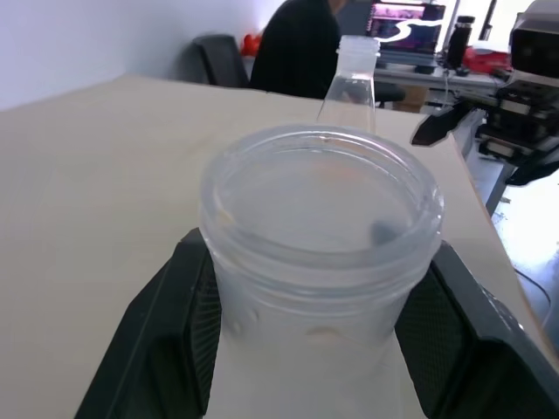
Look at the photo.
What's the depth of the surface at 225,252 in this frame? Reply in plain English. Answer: Around 6.7 centimeters.
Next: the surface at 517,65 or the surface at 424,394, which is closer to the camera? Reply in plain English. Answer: The nearer one is the surface at 424,394.
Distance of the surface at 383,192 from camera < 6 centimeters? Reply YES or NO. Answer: NO
